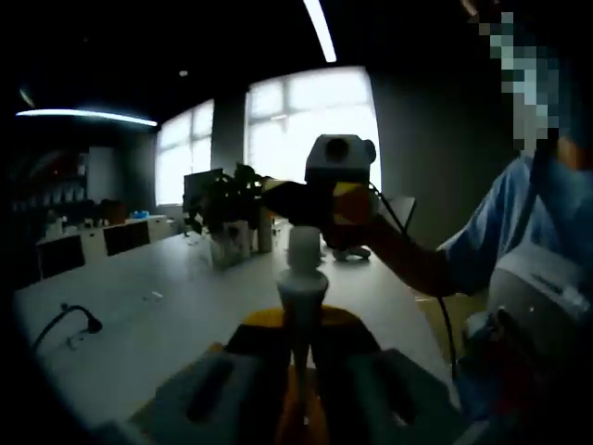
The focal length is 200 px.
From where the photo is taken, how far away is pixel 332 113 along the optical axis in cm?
215.1

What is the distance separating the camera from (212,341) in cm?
24.2

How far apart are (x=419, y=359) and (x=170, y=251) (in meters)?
0.921

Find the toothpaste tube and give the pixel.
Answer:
(300,301)

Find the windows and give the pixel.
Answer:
(310,130)

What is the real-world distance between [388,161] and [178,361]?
2.369m

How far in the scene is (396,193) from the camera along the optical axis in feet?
6.772

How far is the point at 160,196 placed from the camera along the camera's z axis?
10.218 ft

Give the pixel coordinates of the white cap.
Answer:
(304, 248)

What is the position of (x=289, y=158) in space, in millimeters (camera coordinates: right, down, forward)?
(-165, -794, 2376)

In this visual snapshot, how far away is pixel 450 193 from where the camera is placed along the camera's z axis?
1832 mm

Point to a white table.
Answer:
(138, 324)

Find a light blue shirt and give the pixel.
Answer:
[505, 218]

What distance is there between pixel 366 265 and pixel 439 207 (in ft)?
6.539

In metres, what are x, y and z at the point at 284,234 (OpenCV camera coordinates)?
(-0.097, 0.073, 1.068)

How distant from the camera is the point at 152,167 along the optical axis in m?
3.113

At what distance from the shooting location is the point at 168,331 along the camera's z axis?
240mm

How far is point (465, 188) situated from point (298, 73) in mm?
2657

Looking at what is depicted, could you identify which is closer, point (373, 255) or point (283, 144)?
point (373, 255)

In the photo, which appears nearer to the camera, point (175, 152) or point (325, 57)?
point (325, 57)

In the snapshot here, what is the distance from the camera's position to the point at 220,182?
2.366ft

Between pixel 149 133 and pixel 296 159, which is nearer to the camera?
pixel 296 159
